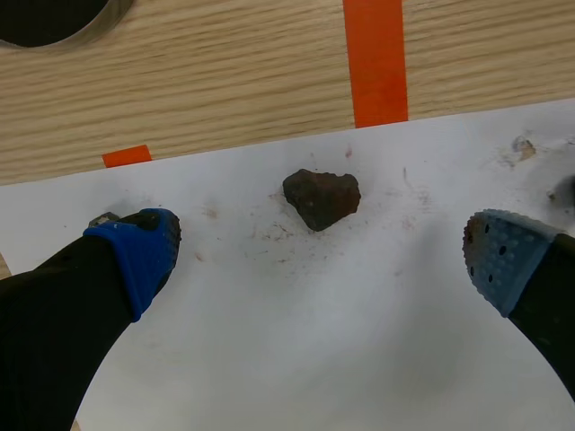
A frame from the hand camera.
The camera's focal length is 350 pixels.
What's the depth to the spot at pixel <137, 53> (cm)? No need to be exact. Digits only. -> 13
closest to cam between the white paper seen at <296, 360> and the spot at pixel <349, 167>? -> spot at pixel <349, 167>
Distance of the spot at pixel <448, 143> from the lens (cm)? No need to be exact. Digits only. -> 14
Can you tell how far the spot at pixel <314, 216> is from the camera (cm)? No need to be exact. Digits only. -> 13
